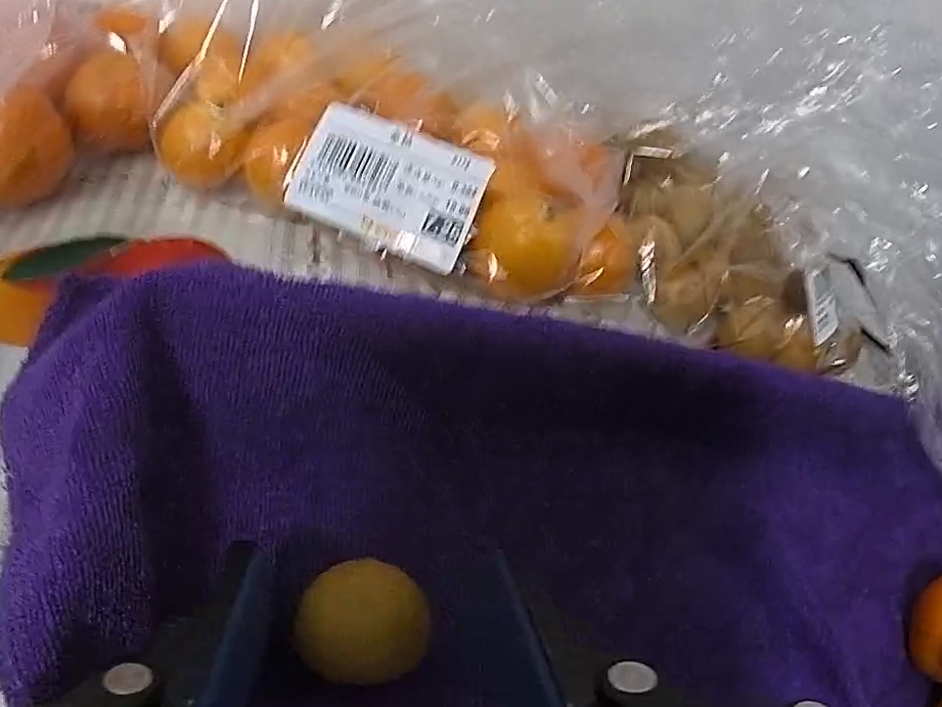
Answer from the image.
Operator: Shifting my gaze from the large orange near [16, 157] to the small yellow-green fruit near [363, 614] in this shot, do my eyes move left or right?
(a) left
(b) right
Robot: (b)
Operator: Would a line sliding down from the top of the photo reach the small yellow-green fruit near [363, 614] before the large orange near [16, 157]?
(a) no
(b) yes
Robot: (a)
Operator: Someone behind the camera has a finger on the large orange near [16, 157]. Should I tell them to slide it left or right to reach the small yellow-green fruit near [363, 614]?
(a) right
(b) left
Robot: (a)
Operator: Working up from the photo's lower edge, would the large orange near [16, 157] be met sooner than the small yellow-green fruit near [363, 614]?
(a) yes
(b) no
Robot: (b)
